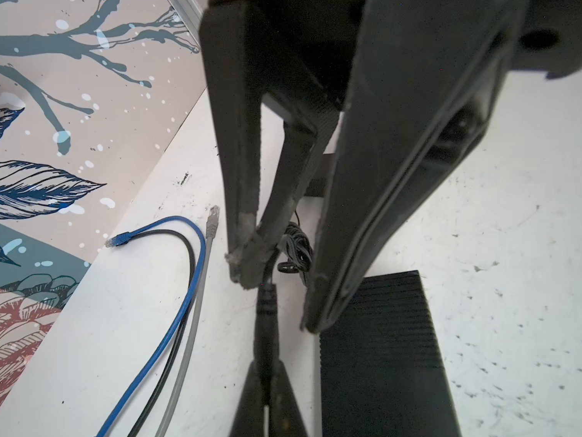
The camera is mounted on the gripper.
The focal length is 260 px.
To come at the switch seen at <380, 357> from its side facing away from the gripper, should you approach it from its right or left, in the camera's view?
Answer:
Right.
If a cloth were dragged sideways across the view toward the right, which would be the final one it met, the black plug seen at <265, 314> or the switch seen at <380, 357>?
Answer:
The switch.
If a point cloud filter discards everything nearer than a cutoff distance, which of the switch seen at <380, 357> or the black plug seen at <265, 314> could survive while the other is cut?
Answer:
The switch.
